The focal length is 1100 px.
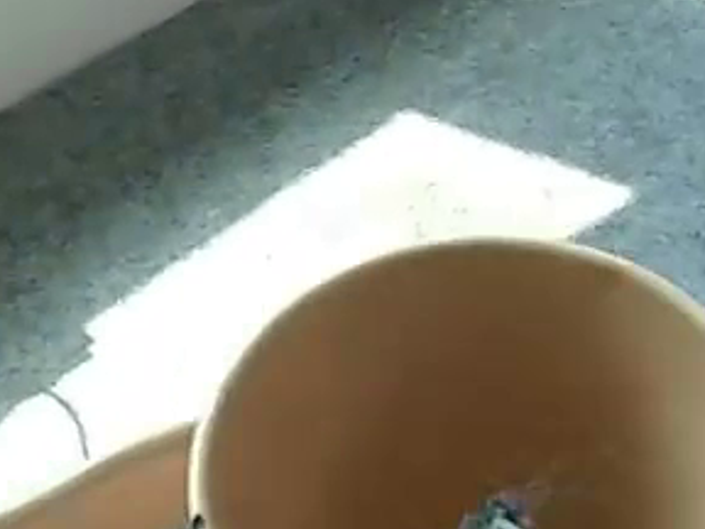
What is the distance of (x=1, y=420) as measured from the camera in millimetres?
374

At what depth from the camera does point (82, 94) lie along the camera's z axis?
1.645 ft

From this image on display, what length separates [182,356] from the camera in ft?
1.290

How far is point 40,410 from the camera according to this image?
37.6 cm

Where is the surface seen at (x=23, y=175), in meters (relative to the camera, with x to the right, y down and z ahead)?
(-0.140, -0.038, 0.464)

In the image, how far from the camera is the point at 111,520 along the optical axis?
193 millimetres

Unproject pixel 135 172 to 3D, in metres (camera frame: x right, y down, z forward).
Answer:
(-0.091, -0.039, 0.464)

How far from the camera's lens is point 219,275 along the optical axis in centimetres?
42.1

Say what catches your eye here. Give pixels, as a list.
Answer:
- paper cup (537, 407)

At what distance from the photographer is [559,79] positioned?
1.638 ft

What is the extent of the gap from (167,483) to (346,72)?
1.110 ft

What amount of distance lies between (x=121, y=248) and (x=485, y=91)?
0.173 metres

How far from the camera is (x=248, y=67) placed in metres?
0.511

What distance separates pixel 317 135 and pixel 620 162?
0.123 metres
